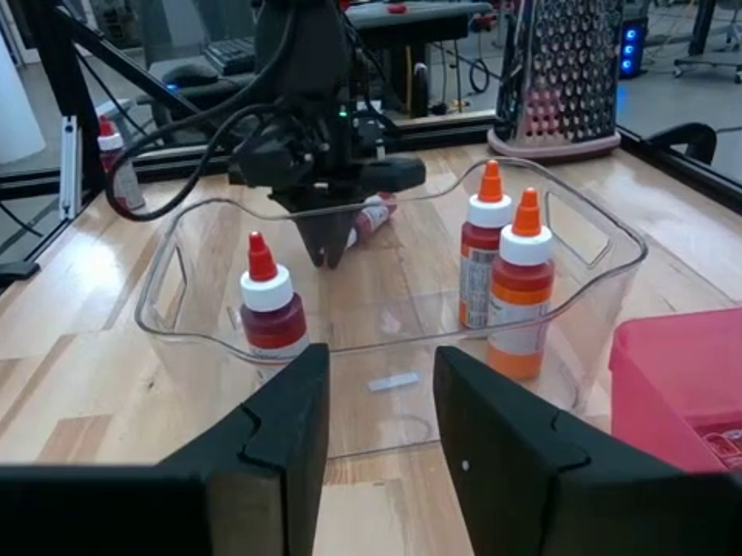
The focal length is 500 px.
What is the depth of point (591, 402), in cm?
30.0
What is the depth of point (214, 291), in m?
0.46
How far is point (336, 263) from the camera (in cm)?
46.6
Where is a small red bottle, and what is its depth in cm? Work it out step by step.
Pixel: (271, 314)
Endpoints: (243, 302), (292, 290)
Apparent size = √((292 − 243)² + (302 − 290)²) = 50 px
Actual size ≈ 2.6 cm
Distance = focal length × actual size / apparent size = 500 × 2.6 / 50 = 26.0 cm
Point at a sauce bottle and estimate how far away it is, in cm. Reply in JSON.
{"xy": [523, 280], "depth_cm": 27.8}
